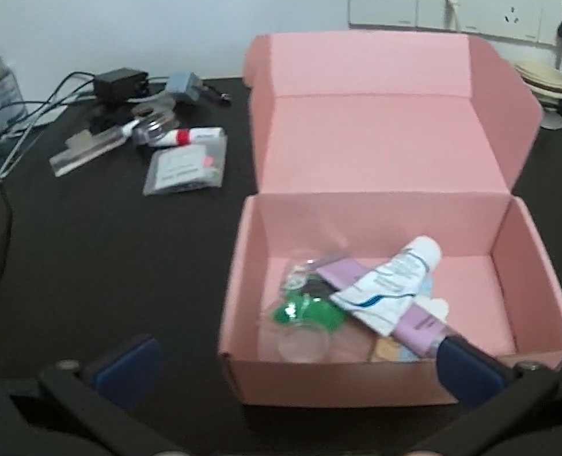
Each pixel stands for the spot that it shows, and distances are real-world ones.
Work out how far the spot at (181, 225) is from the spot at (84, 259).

87 mm

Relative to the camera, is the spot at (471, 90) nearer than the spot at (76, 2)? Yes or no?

yes

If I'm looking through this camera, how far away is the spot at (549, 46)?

453 mm

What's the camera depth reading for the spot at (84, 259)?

322 mm

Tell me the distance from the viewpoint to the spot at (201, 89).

493 mm

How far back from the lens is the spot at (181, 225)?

340 mm

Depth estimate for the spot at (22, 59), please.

573 mm

